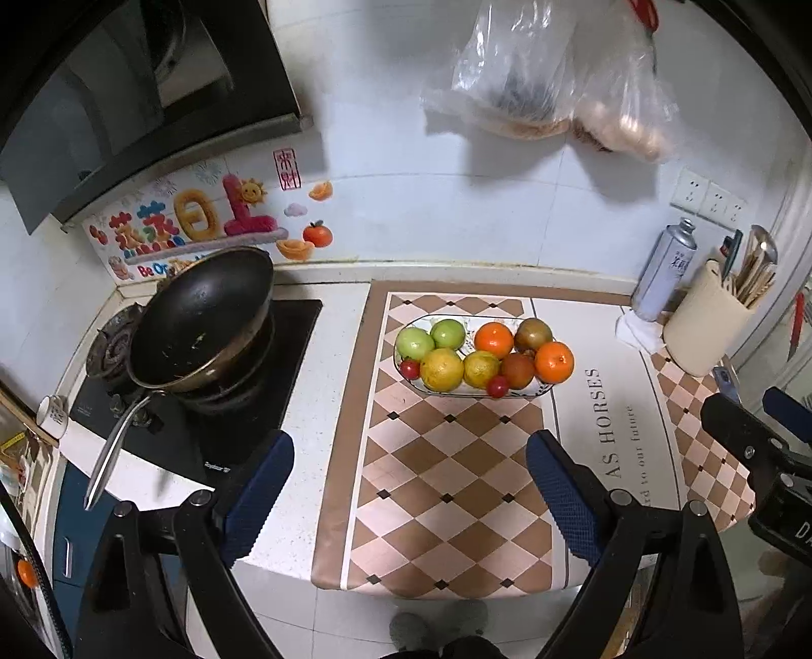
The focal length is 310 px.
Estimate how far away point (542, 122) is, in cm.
30.3
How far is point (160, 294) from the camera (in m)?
0.464
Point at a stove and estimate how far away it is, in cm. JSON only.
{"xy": [201, 433], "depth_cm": 42.7}
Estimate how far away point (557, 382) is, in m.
0.417
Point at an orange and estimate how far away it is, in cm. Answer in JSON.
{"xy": [492, 337], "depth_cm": 46.6}
